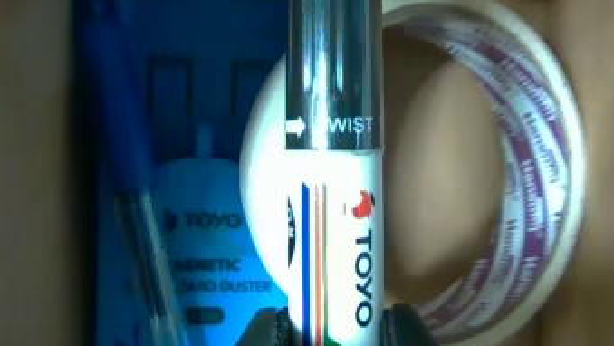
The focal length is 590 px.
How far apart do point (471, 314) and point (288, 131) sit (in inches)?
3.65

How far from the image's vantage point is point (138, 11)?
0.507ft

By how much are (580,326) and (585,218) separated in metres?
0.030

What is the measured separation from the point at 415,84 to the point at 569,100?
0.144ft

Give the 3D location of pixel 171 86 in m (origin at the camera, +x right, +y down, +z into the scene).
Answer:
(-0.035, -0.023, 0.154)

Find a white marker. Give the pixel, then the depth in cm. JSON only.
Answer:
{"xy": [339, 174], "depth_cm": 8.3}

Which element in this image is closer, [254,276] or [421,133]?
[254,276]

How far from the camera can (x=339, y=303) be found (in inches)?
3.29

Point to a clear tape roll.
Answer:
(520, 165)

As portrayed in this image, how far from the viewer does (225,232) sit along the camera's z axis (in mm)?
148

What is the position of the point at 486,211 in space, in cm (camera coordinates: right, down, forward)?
(5.5, 1.2, 17.9)

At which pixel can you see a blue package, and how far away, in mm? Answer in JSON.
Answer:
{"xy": [192, 281], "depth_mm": 149}

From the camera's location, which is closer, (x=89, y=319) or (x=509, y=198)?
(x=89, y=319)

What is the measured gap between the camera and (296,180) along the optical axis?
8.5 centimetres

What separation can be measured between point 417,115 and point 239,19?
0.059 metres

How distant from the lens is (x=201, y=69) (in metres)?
0.156

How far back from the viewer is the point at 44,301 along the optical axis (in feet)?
0.412

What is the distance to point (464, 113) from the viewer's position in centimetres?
17.6

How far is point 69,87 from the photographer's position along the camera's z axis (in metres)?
0.132

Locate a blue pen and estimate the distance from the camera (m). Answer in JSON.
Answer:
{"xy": [153, 263], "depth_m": 0.144}

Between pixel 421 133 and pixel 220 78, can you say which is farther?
pixel 421 133
